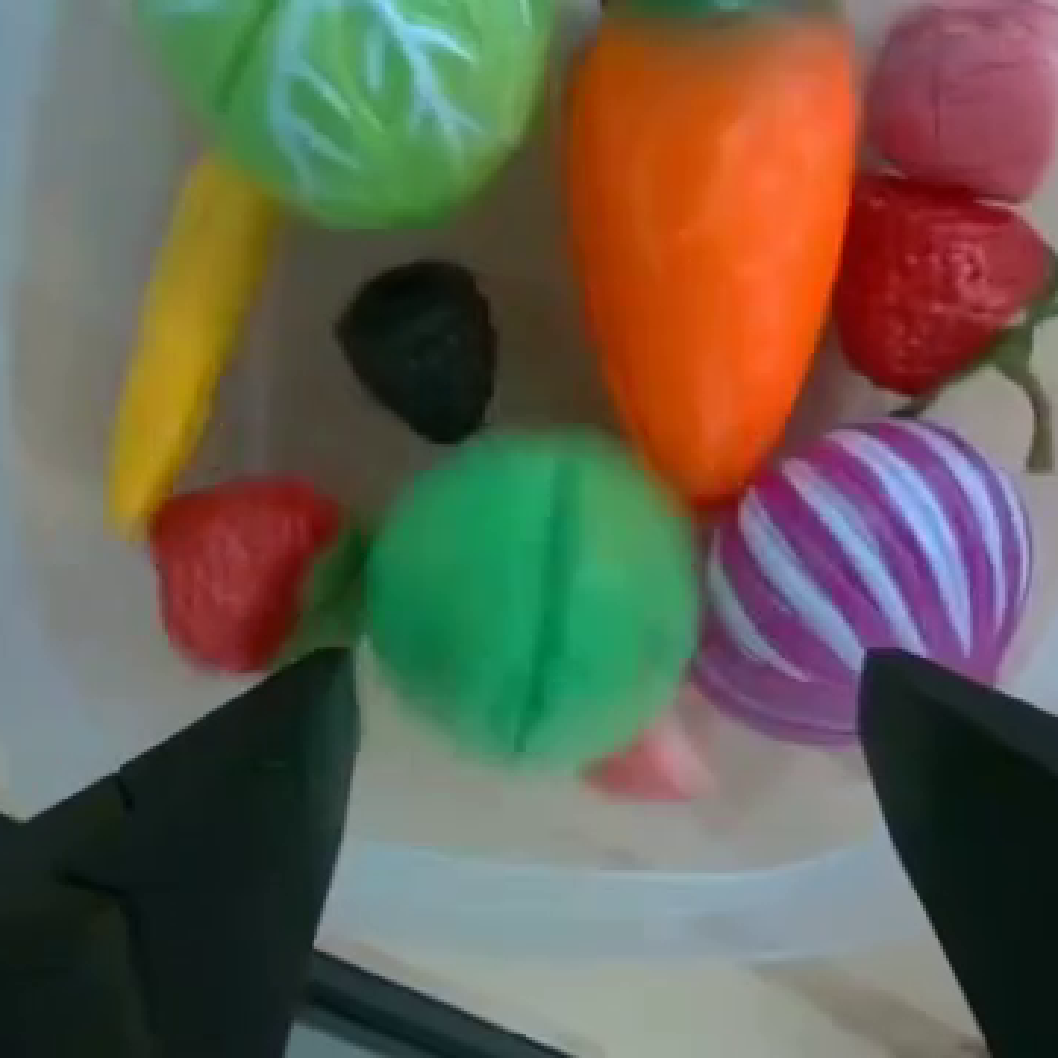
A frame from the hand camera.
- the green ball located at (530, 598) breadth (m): 0.05
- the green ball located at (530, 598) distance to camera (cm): 13
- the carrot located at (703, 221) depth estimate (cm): 13
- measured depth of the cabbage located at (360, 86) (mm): 112
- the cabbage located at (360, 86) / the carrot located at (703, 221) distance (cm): 5
